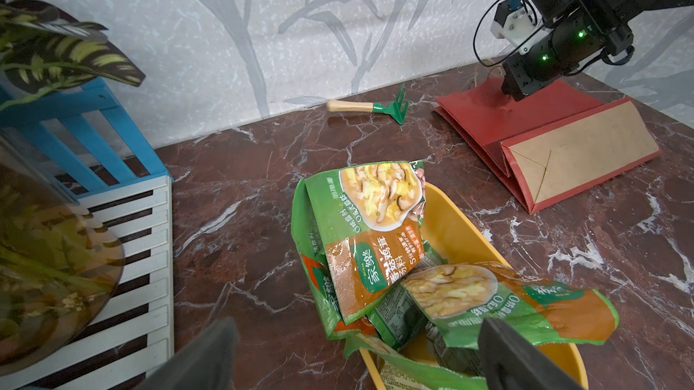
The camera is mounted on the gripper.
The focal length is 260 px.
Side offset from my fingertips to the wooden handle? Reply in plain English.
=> About 1.5 inches left, I think.
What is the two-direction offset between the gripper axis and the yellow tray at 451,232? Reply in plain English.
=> The gripper should go 4.4 inches right and 3.7 inches down.
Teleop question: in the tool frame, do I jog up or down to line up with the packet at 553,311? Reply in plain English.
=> For pointing at the packet at 553,311, the required vertical shift in the gripper frame is down.
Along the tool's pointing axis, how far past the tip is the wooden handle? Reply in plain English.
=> That'd be 17.1 inches.
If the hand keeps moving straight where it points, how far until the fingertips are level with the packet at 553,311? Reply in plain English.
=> Roughly 1.9 inches.
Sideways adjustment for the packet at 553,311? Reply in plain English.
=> Around 4.9 inches right.
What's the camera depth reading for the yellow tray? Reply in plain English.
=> I'd say 12.1 inches.
